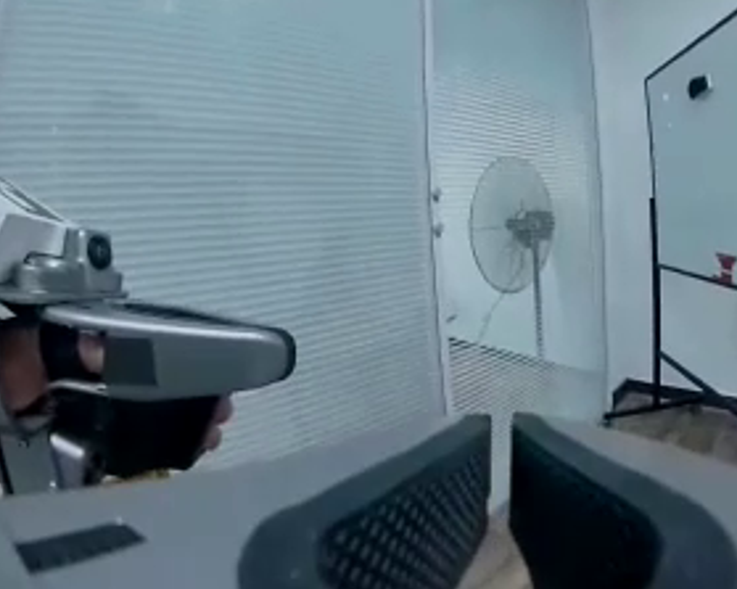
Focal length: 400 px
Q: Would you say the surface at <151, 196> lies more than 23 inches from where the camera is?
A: Yep.
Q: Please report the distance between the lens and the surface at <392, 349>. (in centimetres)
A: It's 116.7 centimetres away.
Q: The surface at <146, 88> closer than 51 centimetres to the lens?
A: Nope.
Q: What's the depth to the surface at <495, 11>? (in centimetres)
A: 116.5 centimetres from the camera.
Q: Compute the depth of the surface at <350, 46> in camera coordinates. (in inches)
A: It's roughly 37.7 inches from the lens.
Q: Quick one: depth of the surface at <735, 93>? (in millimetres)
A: That's 743 millimetres.
